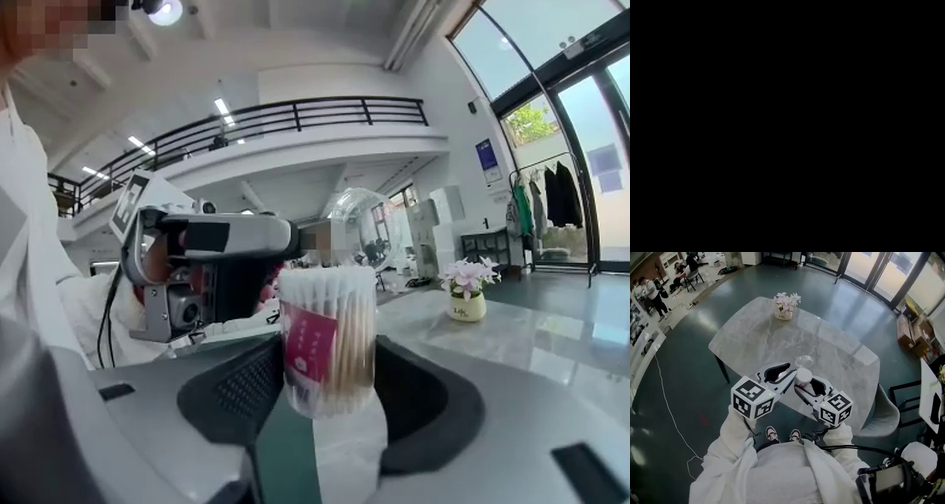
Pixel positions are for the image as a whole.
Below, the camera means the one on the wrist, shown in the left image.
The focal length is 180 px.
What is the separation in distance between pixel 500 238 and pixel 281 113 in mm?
4007

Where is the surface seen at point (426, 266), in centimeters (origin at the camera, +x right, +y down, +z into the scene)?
(234.7, 30.6, 348.8)

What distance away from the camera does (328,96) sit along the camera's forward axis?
107.21 inches

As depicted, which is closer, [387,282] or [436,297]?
[436,297]

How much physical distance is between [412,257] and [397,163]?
2.445 m

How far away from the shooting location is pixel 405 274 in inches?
185.89

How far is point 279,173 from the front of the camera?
2.704 meters

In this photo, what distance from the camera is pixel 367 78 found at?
2.785 metres

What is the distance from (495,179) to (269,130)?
361.3cm

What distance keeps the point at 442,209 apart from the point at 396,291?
193.0cm

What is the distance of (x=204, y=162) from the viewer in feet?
7.634

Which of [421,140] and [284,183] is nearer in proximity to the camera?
[421,140]

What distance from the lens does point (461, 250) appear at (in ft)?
8.519

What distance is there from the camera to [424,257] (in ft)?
11.603

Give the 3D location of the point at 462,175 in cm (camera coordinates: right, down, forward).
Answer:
(256.5, -134.0, 250.3)

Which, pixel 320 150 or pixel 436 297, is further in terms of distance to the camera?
pixel 320 150

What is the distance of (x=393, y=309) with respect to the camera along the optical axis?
720 millimetres
